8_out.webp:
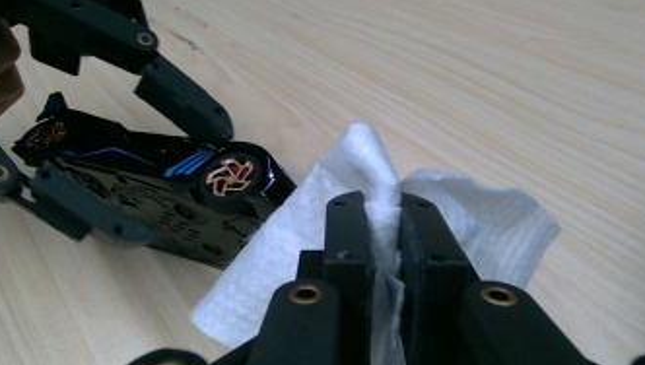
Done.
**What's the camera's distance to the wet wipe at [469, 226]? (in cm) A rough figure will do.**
12 cm

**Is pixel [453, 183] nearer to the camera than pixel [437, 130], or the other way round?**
pixel [453, 183]

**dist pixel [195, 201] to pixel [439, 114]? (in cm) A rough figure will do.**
16 cm

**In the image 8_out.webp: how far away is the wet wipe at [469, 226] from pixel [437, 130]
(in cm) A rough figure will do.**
13 cm

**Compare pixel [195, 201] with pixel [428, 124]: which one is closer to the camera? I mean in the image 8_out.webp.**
pixel [195, 201]

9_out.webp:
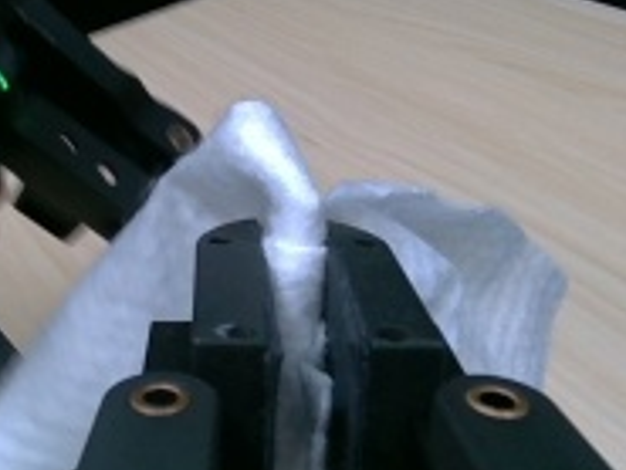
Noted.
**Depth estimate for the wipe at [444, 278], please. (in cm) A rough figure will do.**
12 cm

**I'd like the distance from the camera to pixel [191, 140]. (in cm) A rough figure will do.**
16 cm

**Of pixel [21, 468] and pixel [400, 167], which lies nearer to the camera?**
pixel [21, 468]

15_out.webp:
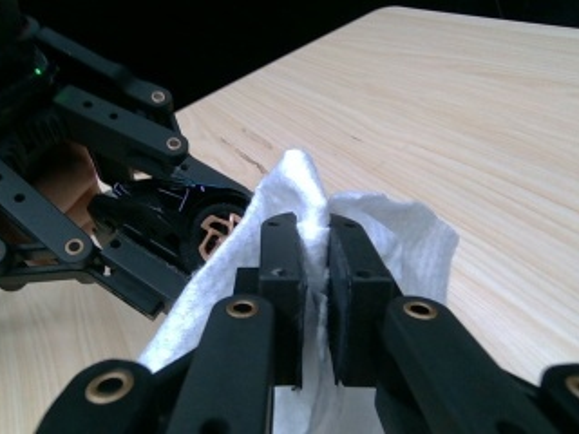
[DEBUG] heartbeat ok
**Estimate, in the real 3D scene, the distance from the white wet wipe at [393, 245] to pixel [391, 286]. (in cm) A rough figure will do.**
5 cm

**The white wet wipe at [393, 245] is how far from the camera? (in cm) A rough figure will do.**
12 cm

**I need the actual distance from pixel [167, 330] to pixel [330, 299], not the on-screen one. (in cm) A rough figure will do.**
4 cm

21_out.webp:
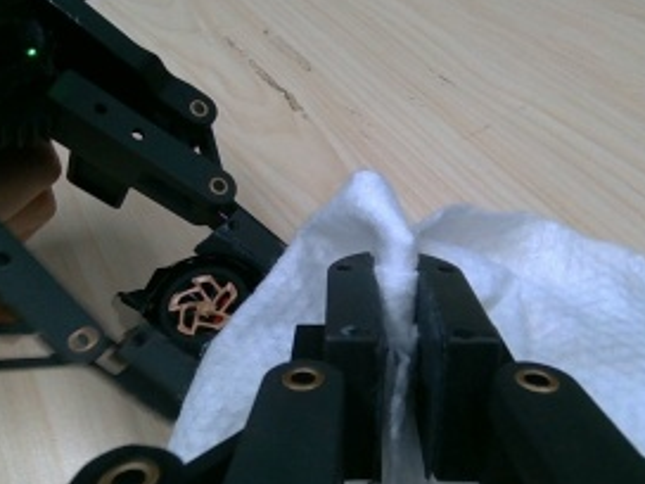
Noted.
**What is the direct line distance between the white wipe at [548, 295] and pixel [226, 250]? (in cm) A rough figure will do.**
8 cm

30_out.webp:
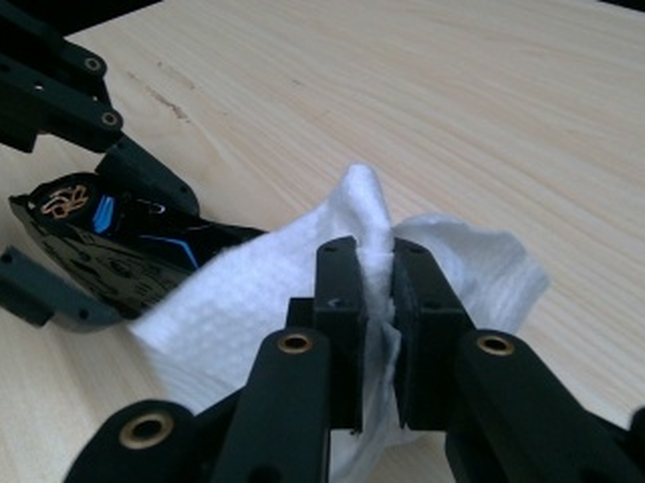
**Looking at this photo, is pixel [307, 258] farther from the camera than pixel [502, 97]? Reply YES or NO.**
NO

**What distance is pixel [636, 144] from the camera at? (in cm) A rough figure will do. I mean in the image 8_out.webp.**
21 cm

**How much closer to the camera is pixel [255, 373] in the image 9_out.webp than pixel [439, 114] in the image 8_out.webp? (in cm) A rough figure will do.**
18 cm

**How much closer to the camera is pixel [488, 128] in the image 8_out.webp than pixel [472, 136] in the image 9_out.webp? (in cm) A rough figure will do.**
17 cm

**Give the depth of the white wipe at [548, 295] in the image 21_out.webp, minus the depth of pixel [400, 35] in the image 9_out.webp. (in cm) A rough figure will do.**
-38 cm

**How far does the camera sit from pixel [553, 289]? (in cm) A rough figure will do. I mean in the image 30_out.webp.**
19 cm

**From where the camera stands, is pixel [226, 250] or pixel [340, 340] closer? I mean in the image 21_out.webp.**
pixel [340, 340]

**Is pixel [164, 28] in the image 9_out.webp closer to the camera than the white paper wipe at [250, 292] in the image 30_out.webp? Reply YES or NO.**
NO

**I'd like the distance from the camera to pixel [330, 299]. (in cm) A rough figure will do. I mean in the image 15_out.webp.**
9 cm

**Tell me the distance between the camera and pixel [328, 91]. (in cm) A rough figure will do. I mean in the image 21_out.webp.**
29 cm

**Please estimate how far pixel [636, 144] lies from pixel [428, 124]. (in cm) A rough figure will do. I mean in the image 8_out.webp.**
11 cm

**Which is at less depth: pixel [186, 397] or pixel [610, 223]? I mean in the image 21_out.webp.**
pixel [186, 397]

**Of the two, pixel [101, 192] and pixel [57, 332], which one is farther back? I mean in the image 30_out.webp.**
pixel [57, 332]

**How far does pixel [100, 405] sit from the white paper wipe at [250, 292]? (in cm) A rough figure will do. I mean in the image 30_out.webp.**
11 cm

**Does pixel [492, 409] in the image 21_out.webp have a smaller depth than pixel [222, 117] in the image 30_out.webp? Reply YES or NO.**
YES

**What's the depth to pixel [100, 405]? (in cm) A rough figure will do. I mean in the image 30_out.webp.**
17 cm

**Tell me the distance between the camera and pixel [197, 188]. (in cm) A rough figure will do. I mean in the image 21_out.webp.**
14 cm

